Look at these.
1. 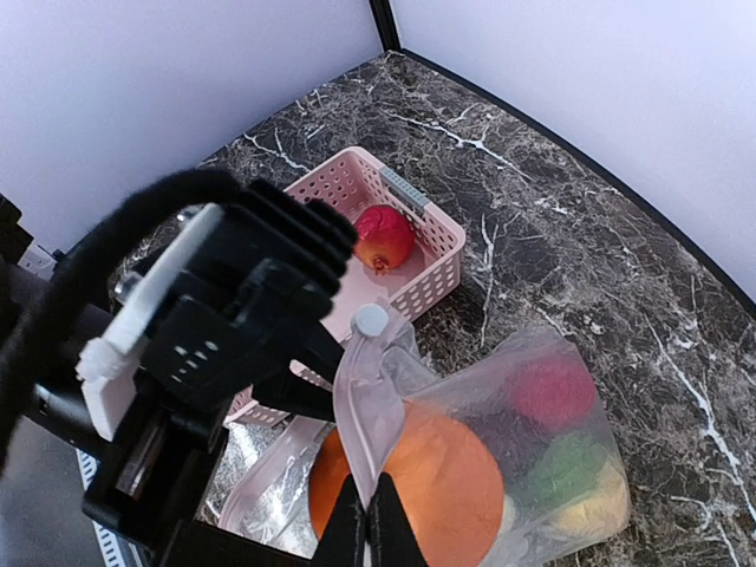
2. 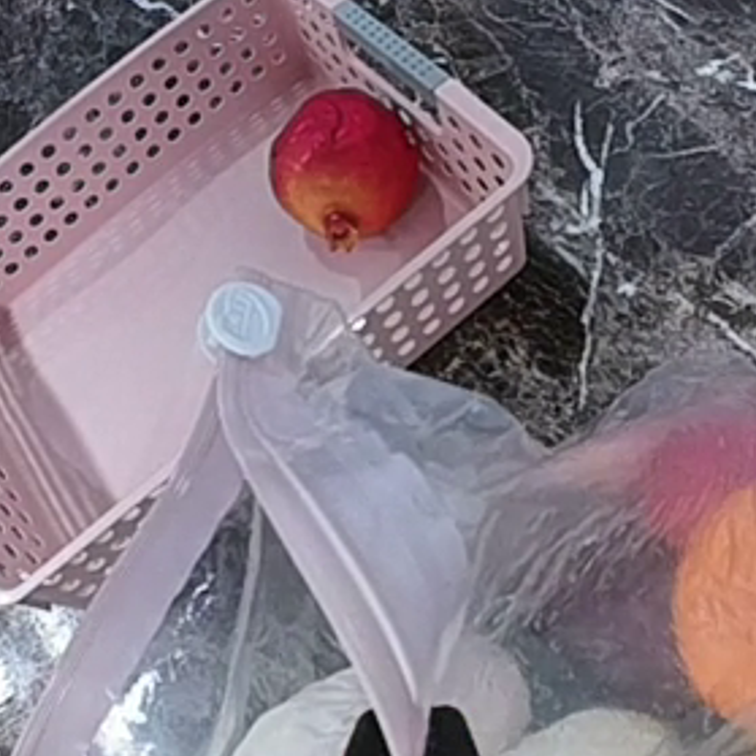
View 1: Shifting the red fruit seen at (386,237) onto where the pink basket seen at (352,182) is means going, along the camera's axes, 3.9 cm to the left, 8.1 cm up and 8.5 cm forward.
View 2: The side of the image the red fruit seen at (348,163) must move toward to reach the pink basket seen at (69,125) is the left.
